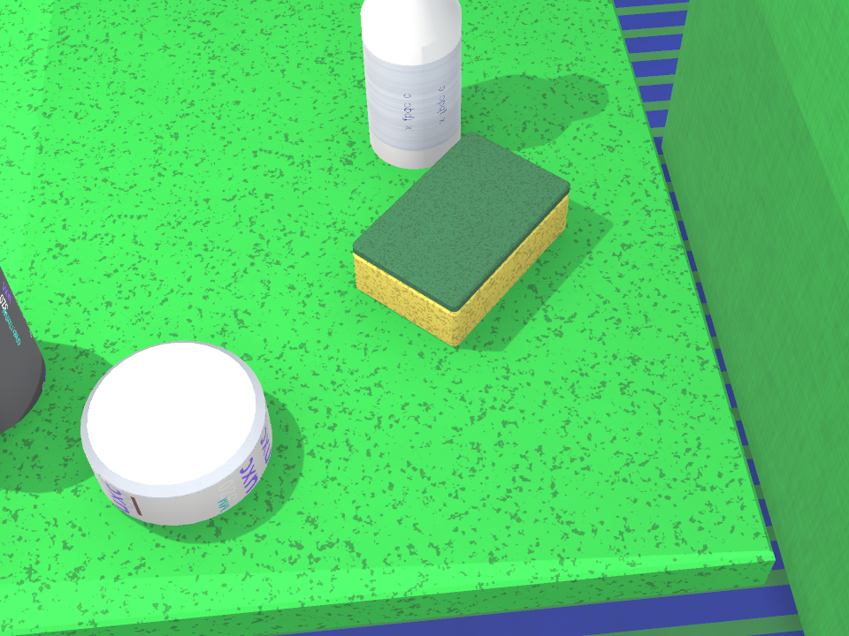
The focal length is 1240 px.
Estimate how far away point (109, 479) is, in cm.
55.0
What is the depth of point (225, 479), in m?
0.552
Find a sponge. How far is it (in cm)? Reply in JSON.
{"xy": [461, 237], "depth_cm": 62.4}
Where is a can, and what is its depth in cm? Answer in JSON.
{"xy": [177, 432], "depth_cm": 56.0}
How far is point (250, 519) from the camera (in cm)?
57.2
